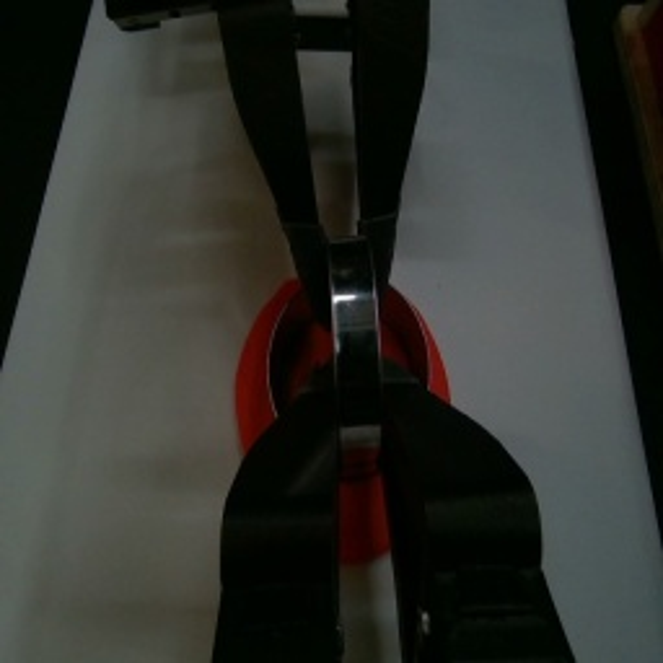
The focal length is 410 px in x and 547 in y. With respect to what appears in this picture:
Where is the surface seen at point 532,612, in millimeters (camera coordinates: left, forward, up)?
(-33, 65, -34)

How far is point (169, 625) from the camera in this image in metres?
0.140

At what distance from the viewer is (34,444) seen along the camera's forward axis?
157mm

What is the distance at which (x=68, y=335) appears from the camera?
0.548ft

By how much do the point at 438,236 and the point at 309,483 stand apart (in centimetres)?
12.4

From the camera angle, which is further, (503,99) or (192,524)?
(503,99)

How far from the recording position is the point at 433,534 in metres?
0.070

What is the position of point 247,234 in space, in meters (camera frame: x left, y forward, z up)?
(0.036, 0.177, 0.032)

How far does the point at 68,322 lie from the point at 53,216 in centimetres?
4.1

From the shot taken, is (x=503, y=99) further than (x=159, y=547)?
Yes

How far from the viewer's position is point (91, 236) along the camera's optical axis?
178mm

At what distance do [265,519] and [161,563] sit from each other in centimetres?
9.7

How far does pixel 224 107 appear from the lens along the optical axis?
0.635ft

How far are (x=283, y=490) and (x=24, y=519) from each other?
0.134 meters

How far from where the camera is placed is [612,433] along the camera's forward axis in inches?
6.07

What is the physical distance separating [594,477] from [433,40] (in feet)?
0.545

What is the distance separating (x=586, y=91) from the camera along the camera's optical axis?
19.3 cm

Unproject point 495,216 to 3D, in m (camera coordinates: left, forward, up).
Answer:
(-0.073, 0.177, 0.038)

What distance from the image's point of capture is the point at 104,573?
5.69 inches

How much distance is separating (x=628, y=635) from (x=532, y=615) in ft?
0.357
